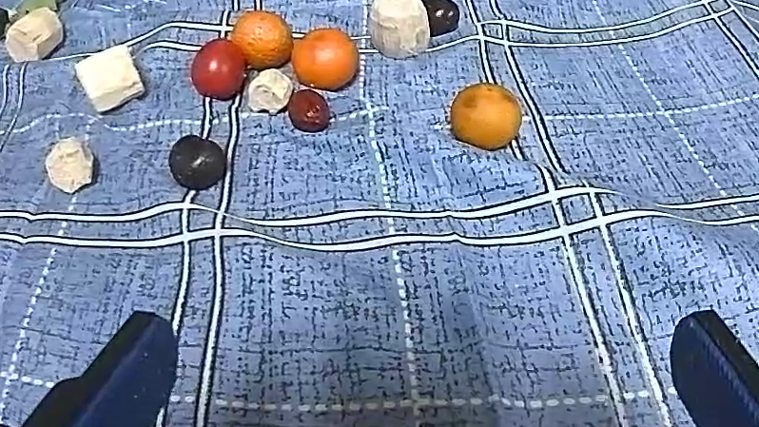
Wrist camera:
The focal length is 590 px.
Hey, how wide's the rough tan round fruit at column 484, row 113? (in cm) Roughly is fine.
That'd be about 3 cm.
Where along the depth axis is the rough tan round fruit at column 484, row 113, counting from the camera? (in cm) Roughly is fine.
26 cm, roughly.
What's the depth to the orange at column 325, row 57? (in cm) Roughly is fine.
29 cm, roughly.
